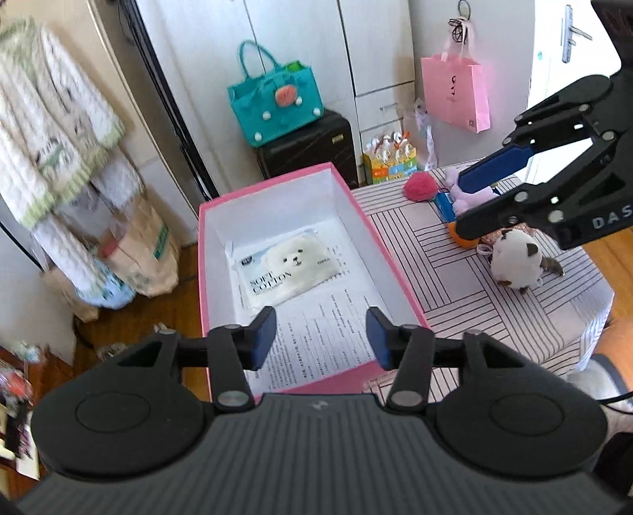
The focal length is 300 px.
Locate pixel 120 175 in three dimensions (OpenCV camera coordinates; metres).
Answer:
(-0.798, -0.280, 0.976)

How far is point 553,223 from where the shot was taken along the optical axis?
96 millimetres

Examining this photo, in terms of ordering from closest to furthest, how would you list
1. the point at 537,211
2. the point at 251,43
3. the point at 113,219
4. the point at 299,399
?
the point at 299,399
the point at 537,211
the point at 251,43
the point at 113,219

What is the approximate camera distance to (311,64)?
100.4cm

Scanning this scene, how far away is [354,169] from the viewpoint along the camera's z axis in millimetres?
1168

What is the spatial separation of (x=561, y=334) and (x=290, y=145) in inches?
36.50

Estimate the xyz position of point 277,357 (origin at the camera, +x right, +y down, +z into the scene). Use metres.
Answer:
(-0.051, 0.141, 0.348)

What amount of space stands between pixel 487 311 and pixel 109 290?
4.239 ft

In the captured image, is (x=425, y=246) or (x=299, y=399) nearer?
(x=299, y=399)

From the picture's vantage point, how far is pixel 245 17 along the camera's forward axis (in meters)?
0.781

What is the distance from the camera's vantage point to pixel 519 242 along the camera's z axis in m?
0.313

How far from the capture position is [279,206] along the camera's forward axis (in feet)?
1.453

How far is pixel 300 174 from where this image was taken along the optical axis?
1.368 feet

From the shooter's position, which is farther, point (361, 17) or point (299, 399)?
point (361, 17)

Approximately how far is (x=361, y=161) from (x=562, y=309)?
1.244 m

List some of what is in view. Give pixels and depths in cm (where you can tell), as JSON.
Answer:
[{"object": "teal bag", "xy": [275, 103], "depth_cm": 88.6}, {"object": "black suitcase", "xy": [313, 147], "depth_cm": 100.6}, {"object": "pink box", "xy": [354, 206], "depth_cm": 36.2}, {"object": "striped table", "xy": [495, 317], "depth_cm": 33.0}, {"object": "printed sheet", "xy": [328, 333], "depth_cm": 36.0}, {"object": "orange toy", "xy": [463, 242]}]

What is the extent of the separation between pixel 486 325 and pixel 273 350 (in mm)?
275

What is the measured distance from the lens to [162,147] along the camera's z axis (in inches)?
43.32
